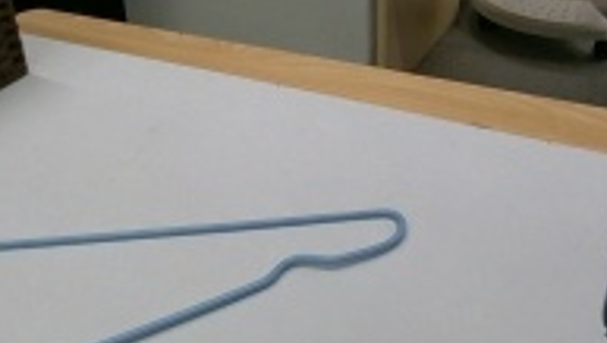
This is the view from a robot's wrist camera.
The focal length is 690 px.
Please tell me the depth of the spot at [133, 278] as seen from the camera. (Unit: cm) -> roughly 35.5 centimeters
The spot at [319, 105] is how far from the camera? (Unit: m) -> roughly 0.501 meters
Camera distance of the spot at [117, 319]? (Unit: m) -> roughly 0.331 meters
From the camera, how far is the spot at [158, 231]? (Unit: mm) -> roughly 385 millimeters
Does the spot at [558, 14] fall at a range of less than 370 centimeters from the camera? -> yep
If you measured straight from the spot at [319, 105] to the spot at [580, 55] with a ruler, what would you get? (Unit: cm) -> roughly 155.1 centimeters
